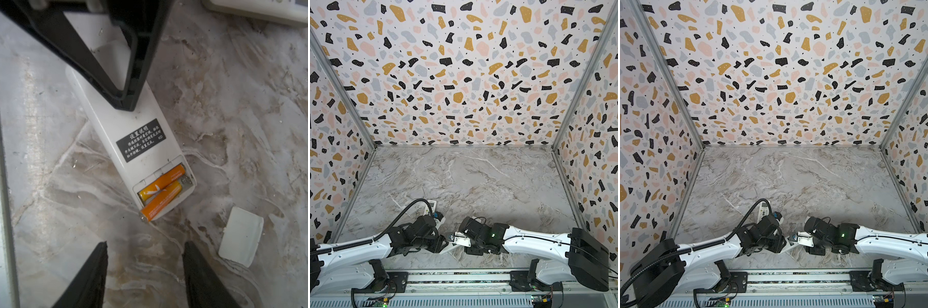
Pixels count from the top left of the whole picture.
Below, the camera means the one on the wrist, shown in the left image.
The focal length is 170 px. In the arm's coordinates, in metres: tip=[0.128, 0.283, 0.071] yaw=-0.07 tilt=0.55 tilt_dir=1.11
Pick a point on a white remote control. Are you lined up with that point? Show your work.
White remote control: pixel (125, 125)
Where the gripper would land: (129, 217)
Error right in the image ≈ -0.006 m
Error up in the image ≈ 0.071 m
Image right, in the arm's axes = (cos(yaw), sin(yaw)) = (cos(-0.07), sin(-0.07)) = (0.998, -0.070)
Image up, in the arm's axes = (-sin(yaw), cos(yaw)) = (0.070, 0.998)
Move = error right * image right + error up * image up = -0.006 * (0.998, -0.070) + 0.071 * (0.070, 0.998) = (-0.001, 0.071) m
Goal = tip + move = (0.128, 0.283) + (-0.001, 0.071) = (0.127, 0.354) m
Distance to move = sqrt((-0.001)^2 + 0.071^2) = 0.071 m
Lined up (within 0.02 m)? 0.071 >= 0.02, so no
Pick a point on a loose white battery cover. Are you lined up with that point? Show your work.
Loose white battery cover: pixel (240, 237)
Where the gripper would land: (129, 217)
Error right in the image ≈ 0.115 m
Error up in the image ≈ -0.028 m
Image right, in the arm's axes = (cos(yaw), sin(yaw)) = (cos(-0.07), sin(-0.07)) = (0.998, -0.070)
Image up, in the arm's axes = (-sin(yaw), cos(yaw)) = (0.070, 0.998)
Move = error right * image right + error up * image up = 0.115 * (0.998, -0.070) + (-0.028) * (0.070, 0.998) = (0.113, -0.036) m
Goal = tip + move = (0.128, 0.283) + (0.113, -0.036) = (0.241, 0.247) m
Distance to move = sqrt(0.113^2 + (-0.036)^2) = 0.119 m
Lined up (within 0.02 m)? 0.119 >= 0.02, so no
